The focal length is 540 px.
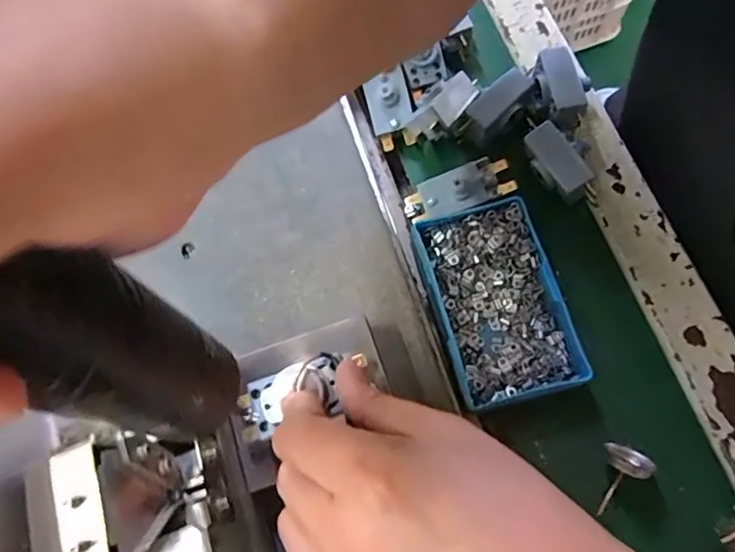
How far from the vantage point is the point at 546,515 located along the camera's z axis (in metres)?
0.180

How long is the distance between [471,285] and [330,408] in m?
0.123

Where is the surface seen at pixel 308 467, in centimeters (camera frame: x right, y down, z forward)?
(-2.1, 6.7, 19.1)

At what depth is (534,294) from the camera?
0.319 m

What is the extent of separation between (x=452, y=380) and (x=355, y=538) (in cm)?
13.9

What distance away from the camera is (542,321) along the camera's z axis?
32.1cm

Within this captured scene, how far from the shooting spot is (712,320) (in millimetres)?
313

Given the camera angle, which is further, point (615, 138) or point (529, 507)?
point (615, 138)

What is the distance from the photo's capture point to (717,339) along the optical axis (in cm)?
30.9

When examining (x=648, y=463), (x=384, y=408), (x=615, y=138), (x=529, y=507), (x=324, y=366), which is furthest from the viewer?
(x=615, y=138)

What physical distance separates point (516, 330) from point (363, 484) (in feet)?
0.575

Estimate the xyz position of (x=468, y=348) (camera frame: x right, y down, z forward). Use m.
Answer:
(0.059, 0.042, 0.317)

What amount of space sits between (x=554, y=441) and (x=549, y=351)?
0.054 m

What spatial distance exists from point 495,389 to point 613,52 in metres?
1.082

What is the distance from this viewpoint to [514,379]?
0.304 m

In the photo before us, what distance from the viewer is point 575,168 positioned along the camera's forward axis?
1.061 feet

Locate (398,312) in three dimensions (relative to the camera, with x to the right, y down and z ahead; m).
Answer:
(0.017, 0.020, 0.306)

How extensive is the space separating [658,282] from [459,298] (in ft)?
0.391

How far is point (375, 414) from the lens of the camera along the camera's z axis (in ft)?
0.739

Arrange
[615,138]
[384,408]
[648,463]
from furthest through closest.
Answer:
[615,138] > [648,463] > [384,408]

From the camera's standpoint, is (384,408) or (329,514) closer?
(329,514)

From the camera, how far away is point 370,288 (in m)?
0.314

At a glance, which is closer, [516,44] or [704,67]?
[704,67]
